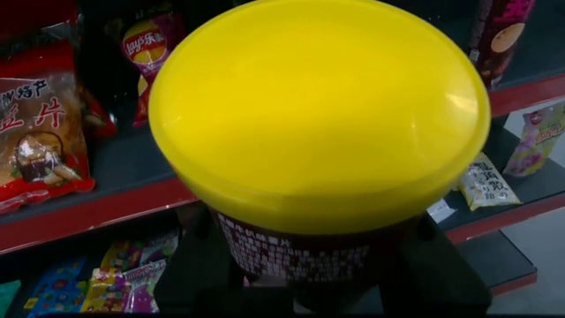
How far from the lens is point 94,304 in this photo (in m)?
0.68

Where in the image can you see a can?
(319, 115)

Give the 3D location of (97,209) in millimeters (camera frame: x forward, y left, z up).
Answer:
(381, 248, -64)

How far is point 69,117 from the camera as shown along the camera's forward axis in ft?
1.41

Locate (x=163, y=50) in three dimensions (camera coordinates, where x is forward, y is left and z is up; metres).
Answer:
(0.483, 0.202, 0.189)

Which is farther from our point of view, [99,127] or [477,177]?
[477,177]

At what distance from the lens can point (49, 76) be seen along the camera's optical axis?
43.9cm

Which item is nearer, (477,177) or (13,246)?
(13,246)

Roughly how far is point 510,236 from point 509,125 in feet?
1.58

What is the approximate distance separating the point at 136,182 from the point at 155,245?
19.32 inches

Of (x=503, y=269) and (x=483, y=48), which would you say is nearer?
(x=483, y=48)

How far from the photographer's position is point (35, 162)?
0.39 metres

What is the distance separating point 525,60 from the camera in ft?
1.56

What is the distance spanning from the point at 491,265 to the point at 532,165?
0.43 meters

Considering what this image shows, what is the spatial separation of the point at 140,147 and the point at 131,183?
0.10m

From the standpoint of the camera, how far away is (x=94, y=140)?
505 mm

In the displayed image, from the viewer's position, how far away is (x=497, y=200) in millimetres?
746

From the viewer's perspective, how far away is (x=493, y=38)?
42.1 cm
